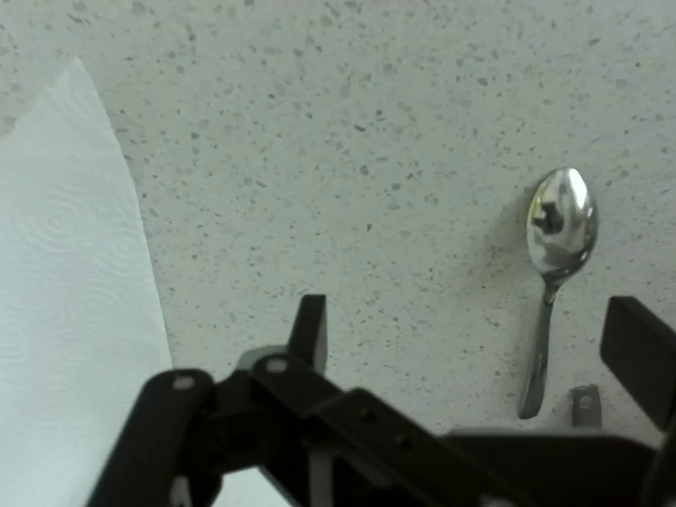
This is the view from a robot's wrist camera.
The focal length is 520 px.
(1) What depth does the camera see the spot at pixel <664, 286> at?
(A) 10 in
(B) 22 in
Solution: A
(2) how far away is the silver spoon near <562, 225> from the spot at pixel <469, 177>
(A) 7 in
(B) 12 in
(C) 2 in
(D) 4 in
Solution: C
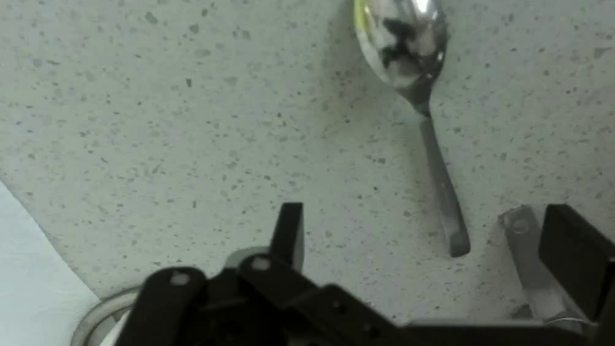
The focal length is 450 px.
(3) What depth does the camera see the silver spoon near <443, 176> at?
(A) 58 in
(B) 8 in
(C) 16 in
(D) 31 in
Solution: B
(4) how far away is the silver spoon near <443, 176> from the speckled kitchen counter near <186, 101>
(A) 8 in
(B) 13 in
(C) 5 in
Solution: C
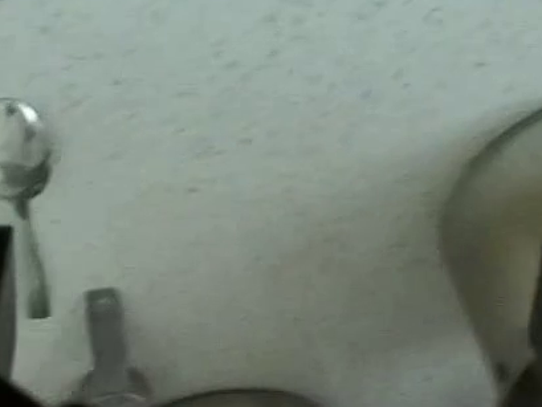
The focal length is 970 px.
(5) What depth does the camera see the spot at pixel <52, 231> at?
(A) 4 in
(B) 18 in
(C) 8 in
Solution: B
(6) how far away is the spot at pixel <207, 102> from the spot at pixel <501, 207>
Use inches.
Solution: 5 in
